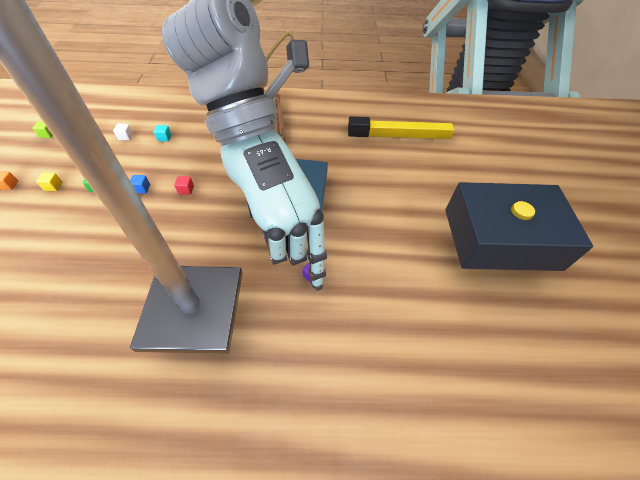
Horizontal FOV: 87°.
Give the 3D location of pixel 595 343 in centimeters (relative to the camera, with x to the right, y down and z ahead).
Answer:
(31.3, 11.8, 38.3)

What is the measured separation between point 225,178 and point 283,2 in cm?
294.0

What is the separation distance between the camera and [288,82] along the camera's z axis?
2.065 m

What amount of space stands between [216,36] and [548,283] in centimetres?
45.8

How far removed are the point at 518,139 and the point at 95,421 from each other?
2.376ft

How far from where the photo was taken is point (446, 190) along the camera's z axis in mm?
520

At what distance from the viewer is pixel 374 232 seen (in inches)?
18.40

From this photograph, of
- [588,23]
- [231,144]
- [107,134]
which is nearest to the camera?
[231,144]

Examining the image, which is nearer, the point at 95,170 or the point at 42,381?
the point at 95,170

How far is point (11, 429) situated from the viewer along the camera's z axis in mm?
317

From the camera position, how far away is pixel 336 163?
54.8 centimetres

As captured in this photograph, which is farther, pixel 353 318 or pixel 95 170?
pixel 353 318

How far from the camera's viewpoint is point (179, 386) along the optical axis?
34.3 cm

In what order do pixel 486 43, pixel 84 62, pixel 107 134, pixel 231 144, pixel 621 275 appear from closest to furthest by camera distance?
pixel 231 144 < pixel 621 275 < pixel 107 134 < pixel 486 43 < pixel 84 62

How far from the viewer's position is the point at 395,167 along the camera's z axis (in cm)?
54.7

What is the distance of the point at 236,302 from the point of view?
34.2 centimetres

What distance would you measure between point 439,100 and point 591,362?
50.9cm

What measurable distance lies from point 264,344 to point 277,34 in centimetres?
263.0

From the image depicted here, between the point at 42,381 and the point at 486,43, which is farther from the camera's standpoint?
the point at 486,43

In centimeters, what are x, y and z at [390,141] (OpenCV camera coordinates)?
(12.3, -17.1, 58.6)

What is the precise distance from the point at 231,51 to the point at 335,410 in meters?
0.338

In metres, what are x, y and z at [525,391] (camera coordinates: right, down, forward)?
(0.214, 0.158, 0.351)

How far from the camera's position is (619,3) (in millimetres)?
1581
